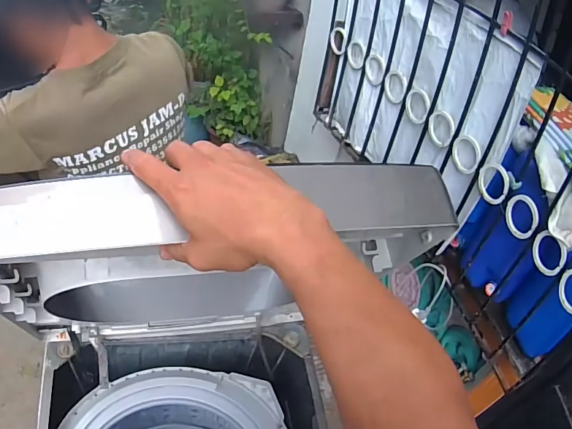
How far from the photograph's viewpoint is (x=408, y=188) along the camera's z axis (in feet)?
3.281

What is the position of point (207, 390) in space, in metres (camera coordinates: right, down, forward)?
(-0.134, 0.336, 0.814)

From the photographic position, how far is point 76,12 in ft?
1.975

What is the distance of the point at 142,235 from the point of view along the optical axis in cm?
37.5

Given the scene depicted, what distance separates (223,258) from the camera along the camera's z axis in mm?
325

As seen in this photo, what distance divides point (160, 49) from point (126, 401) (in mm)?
656

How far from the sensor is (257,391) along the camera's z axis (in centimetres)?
83.3

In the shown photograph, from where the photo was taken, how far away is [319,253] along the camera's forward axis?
0.995ft

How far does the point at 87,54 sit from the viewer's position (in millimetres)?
637

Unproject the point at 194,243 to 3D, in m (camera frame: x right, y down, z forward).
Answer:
(-0.068, 0.021, 0.331)

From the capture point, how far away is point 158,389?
798 millimetres

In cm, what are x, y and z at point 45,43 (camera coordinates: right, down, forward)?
(-36.4, -28.5, 61.4)

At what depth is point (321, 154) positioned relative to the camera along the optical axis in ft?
6.066
